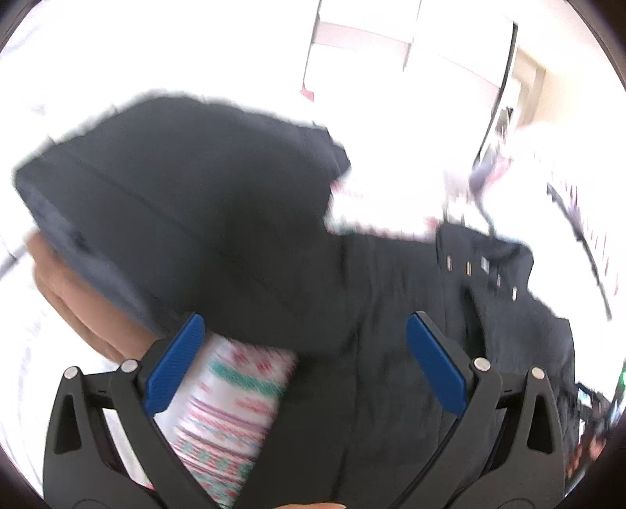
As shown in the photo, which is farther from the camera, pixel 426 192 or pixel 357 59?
pixel 357 59

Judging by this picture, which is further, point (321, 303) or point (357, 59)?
point (357, 59)

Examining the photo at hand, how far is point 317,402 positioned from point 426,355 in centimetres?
16.6

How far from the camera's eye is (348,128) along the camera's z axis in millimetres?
1098

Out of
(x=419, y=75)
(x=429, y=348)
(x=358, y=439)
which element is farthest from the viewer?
(x=419, y=75)

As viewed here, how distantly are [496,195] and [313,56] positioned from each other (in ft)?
6.390

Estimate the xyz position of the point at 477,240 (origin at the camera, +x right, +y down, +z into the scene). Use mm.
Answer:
(405, -17, 458)

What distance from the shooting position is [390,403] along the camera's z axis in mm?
211

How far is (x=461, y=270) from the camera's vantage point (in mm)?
393

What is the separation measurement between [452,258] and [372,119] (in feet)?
5.950

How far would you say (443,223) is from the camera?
0.488 meters

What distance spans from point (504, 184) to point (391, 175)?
386mm

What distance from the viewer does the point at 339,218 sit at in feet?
1.582

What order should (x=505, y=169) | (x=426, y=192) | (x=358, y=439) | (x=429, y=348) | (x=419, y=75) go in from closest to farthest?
(x=429, y=348) < (x=358, y=439) < (x=505, y=169) < (x=426, y=192) < (x=419, y=75)

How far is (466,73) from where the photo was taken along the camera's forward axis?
1268 millimetres

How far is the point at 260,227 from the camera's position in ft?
0.705

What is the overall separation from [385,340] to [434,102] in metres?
2.096

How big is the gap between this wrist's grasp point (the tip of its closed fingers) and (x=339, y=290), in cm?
16.6

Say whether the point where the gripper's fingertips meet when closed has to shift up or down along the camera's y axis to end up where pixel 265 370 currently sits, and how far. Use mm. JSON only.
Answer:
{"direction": "down", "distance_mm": 97}

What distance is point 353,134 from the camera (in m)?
1.024

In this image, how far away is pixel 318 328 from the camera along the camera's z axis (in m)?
0.240

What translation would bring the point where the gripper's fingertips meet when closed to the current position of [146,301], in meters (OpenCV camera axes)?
(-0.116, 0.005, 0.017)

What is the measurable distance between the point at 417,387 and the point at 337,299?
14.9 cm

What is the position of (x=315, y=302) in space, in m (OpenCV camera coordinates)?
(0.012, 0.058, 0.250)

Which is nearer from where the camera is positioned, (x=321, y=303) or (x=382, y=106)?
(x=321, y=303)

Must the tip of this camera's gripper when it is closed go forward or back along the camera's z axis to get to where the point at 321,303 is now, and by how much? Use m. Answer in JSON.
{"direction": "forward", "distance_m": 0.125}

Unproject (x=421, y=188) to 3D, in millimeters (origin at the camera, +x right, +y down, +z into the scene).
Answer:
(389, -195, 716)
